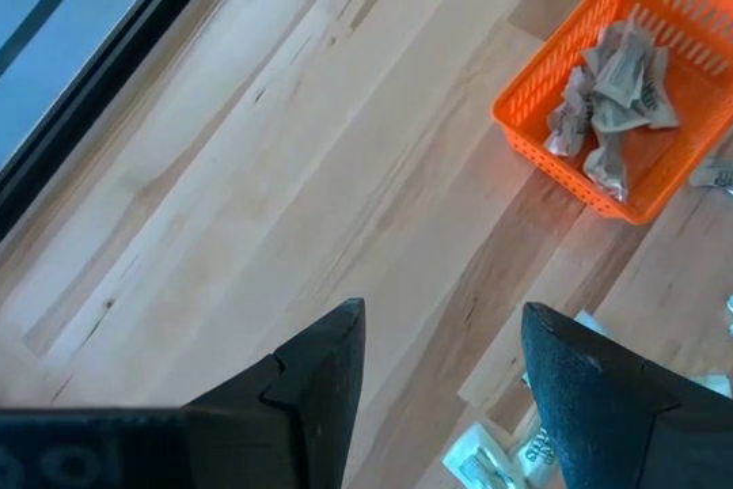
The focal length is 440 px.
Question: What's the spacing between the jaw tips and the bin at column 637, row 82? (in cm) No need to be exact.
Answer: From the fingertips, the distance to the bin at column 637, row 82 comes to 27 cm.

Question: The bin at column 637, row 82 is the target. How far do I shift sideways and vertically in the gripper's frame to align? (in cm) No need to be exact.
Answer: In the end effector's frame, pointing the fingers straight at the bin at column 637, row 82 calls for a shift of 14 cm right and 6 cm up.

